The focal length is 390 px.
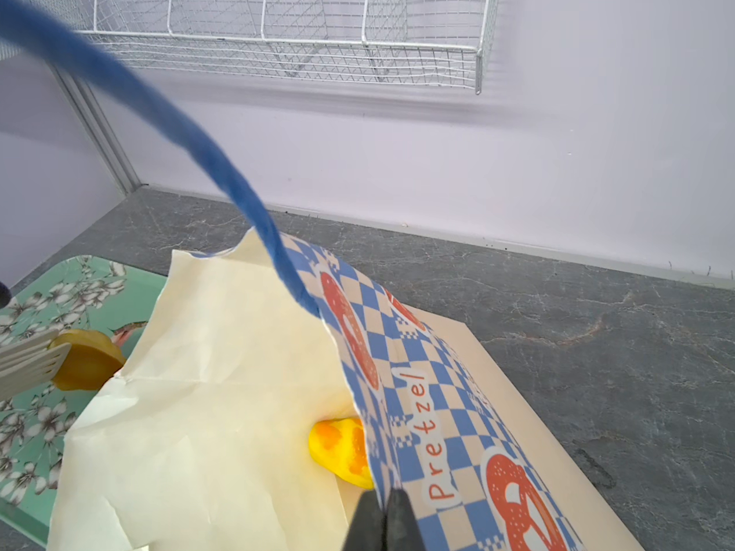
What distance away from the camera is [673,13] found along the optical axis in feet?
1.322

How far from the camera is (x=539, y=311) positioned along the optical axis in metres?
0.513

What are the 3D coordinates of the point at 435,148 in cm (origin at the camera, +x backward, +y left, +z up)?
(-58.8, -10.4, 17.7)

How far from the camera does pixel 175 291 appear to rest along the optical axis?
0.219 m

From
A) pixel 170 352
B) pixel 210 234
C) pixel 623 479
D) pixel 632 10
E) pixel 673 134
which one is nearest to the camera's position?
pixel 170 352

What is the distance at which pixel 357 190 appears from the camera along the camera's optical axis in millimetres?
682

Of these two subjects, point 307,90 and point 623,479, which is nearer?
point 623,479

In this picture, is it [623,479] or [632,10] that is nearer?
[623,479]

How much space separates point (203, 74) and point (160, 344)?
56.1cm

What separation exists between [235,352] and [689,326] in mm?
538

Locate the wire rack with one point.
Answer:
(288, 28)

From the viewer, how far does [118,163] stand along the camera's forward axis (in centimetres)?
84.3

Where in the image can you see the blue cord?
[179,127]

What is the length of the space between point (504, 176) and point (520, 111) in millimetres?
89

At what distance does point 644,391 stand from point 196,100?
773mm

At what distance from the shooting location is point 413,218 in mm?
676

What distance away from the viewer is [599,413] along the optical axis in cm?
41.1

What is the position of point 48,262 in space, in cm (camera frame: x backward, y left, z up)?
(-70.1, 55.3, 2.0)

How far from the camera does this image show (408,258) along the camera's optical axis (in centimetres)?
60.8
